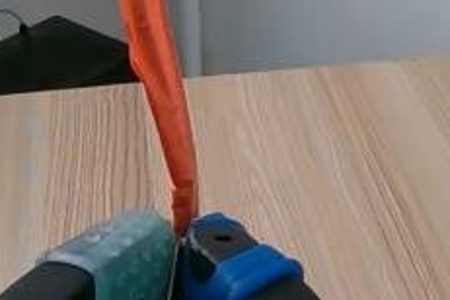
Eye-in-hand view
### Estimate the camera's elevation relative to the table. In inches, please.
The camera is at 15.0 in.

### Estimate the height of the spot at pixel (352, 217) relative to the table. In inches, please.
It's 0.0 in up.

